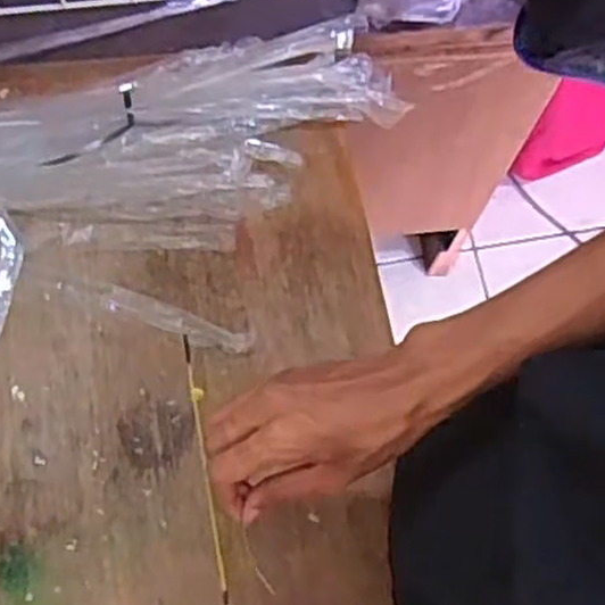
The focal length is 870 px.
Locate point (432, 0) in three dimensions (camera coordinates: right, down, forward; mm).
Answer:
(121, -283, 859)

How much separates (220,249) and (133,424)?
0.15m

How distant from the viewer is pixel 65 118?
2.205 feet

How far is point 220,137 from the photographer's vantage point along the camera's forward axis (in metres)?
0.70

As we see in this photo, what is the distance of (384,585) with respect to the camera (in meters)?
0.62

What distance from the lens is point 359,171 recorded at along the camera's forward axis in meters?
1.11

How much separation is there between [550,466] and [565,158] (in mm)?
1138

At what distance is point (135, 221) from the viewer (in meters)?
0.69

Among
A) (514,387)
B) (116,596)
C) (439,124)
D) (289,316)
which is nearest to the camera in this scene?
(514,387)

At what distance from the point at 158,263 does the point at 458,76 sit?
0.42 m

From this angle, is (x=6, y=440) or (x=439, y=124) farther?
(x=439, y=124)

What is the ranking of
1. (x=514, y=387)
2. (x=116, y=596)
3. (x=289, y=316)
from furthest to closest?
1. (x=289, y=316)
2. (x=116, y=596)
3. (x=514, y=387)

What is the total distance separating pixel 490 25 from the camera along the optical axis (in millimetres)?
863

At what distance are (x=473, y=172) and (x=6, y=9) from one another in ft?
2.01

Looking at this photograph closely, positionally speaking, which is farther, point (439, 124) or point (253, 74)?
point (439, 124)

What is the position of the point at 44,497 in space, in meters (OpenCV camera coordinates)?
(-0.187, 0.141, 0.616)

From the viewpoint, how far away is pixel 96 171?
667 mm

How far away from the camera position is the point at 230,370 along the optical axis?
65.7 centimetres

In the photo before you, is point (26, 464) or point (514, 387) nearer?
point (514, 387)

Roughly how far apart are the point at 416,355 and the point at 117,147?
0.31 metres

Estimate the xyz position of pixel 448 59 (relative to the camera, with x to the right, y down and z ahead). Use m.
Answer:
(0.144, -0.240, 0.902)

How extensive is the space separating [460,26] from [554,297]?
475mm

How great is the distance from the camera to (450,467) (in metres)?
0.52
